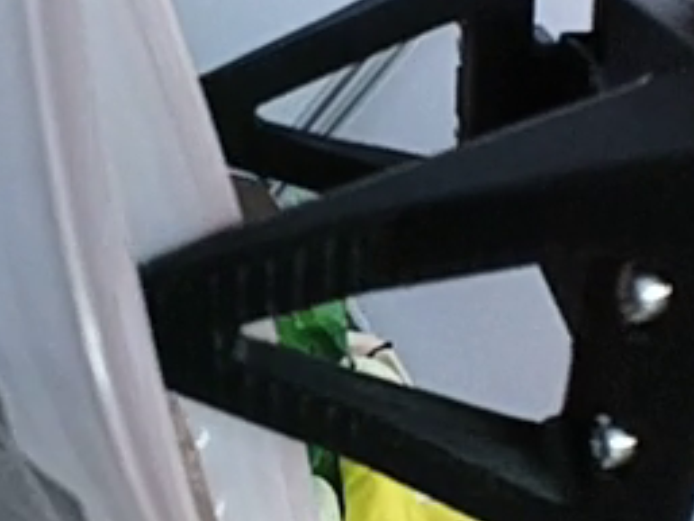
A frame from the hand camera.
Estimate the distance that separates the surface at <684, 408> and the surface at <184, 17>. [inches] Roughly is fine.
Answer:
26 inches.
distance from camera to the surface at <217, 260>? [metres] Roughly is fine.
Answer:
0.11 metres.
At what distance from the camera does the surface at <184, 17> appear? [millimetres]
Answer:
707 millimetres.
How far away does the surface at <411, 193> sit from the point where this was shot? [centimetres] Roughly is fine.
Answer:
10 centimetres.
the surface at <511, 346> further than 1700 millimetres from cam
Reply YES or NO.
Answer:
NO.
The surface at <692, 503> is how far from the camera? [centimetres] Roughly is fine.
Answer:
11 centimetres.
